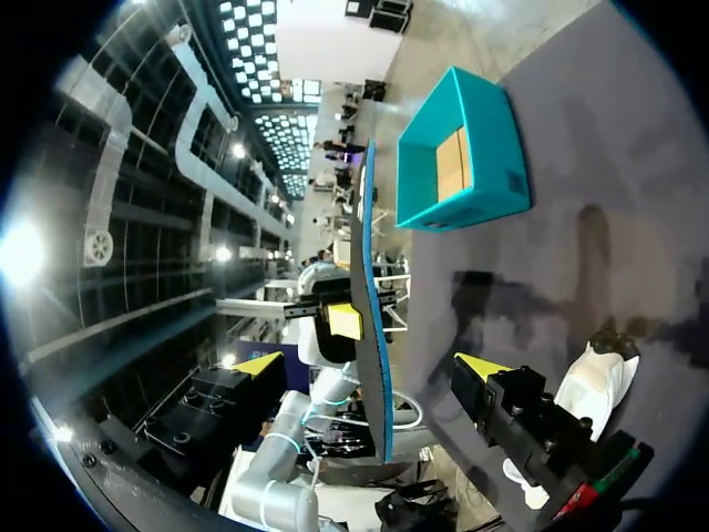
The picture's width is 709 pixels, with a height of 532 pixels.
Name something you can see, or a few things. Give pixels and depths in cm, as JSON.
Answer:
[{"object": "insole", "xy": [372, 334], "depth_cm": 14.9}]

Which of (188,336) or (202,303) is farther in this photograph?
(202,303)

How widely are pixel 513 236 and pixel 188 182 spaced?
22.190 ft

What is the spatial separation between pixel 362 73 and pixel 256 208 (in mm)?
5352

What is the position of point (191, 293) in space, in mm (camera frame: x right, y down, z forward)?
(-4920, 564, 5021)

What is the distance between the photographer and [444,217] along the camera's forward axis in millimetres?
489

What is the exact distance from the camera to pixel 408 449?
1.294 metres

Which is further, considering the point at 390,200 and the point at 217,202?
the point at 217,202

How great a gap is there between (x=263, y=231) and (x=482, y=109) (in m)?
7.915

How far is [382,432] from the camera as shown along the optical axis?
135 millimetres

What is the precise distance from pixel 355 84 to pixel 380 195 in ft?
11.509

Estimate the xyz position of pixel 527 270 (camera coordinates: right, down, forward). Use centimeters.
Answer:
(28.3, -0.3, 35.0)

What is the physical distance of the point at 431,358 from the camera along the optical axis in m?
0.694

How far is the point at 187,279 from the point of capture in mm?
4888

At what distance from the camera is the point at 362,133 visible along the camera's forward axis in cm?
579.6

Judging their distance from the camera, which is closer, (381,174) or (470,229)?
(470,229)

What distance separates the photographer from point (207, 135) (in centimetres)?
439.6

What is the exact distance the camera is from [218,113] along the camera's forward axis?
14.459 ft
